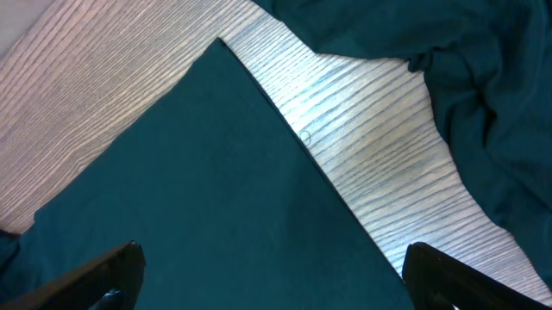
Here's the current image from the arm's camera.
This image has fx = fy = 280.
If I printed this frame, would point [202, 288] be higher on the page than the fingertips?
no
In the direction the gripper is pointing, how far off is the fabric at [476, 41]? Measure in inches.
6.5
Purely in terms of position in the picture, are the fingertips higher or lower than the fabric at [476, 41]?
lower
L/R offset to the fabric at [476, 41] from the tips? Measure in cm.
15.9 to the right
